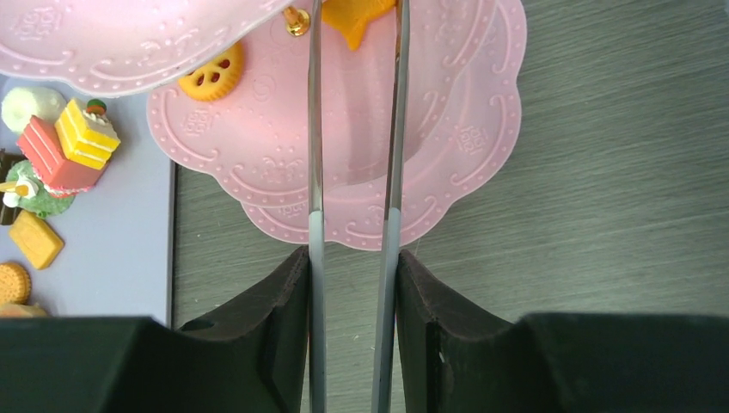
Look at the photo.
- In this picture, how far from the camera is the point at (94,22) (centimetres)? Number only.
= 10.3
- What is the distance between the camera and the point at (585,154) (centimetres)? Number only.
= 26.5
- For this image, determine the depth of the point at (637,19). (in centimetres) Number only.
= 26.0
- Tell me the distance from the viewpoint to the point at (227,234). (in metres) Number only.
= 0.325
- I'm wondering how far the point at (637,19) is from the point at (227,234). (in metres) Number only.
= 0.355
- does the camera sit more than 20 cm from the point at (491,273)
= Yes
